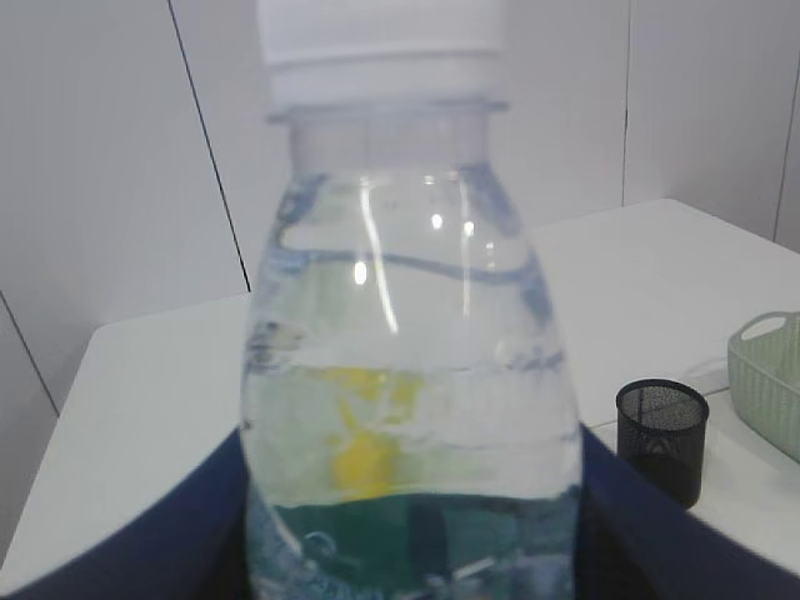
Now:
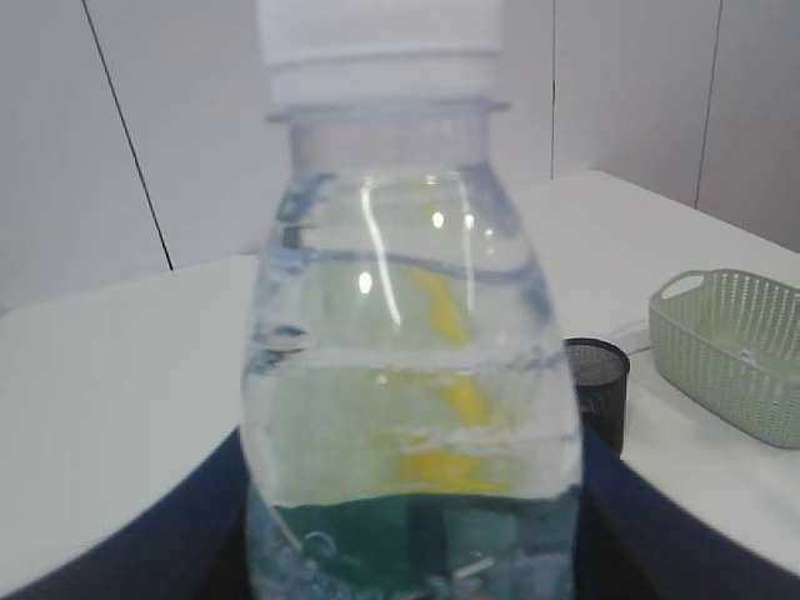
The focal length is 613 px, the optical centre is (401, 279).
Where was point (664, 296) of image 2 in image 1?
[743, 337]
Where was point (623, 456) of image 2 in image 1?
[697, 506]
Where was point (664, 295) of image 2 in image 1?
[744, 336]
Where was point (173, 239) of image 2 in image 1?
[250, 261]
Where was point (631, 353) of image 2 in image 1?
[708, 394]
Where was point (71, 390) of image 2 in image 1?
[156, 404]
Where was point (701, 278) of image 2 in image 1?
[783, 319]
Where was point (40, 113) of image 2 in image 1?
[136, 143]
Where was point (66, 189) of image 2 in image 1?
[156, 213]
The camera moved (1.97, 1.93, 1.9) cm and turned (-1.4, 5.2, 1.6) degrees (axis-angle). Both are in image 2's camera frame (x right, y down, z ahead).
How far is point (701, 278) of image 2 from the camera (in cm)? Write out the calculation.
In image 1: (783, 319)
Lens distortion: small
Without the rotation = (783, 319) rotated by (1.4, -5.2, -1.6) degrees = (710, 293)
Disparity in y = 293 - 278 = 15 px
Pixels from centre = 293 - 279 = 14 px
Depth = (focal length · move down - pixels from centre · move ahead) / disparity = (613 · 1.93 - 14 · 1.9) / 15 = (1183.09 - 26.6) / 15 = 1156.49 / 15 = 77.1 cm
